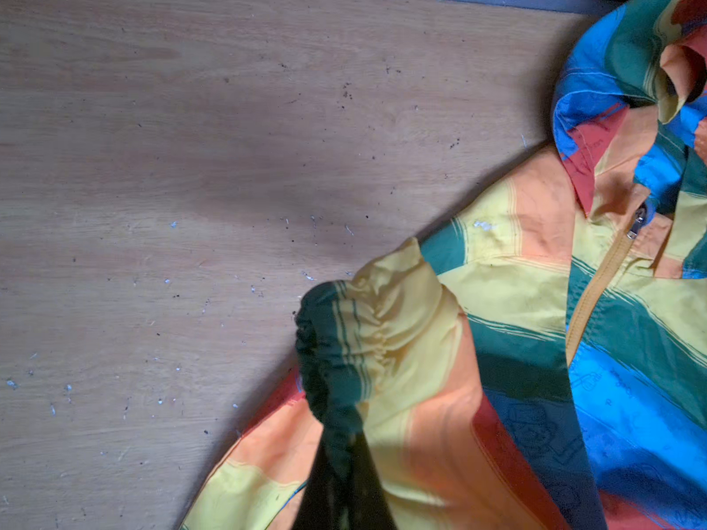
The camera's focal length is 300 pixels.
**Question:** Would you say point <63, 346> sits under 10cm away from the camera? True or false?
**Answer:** false

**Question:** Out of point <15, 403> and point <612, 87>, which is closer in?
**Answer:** point <15, 403>

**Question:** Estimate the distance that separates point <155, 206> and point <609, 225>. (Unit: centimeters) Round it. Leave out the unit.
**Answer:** 38

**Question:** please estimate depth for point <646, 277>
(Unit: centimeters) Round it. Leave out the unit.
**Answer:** 30

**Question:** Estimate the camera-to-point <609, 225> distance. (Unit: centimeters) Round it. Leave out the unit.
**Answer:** 28

